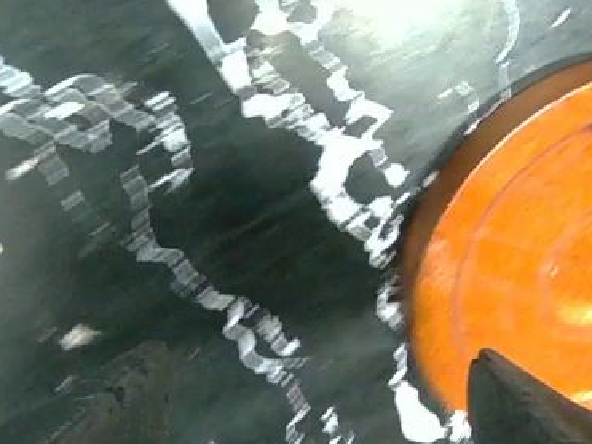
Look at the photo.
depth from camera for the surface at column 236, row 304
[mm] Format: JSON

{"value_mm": 169}

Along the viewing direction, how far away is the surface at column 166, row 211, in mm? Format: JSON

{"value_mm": 155}

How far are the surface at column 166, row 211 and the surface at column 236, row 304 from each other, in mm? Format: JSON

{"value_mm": 30}

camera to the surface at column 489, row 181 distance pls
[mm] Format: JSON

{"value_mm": 156}

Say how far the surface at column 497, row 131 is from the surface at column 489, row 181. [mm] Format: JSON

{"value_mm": 11}

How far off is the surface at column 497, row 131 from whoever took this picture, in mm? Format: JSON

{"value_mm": 154}

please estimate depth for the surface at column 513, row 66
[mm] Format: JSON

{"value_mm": 154}

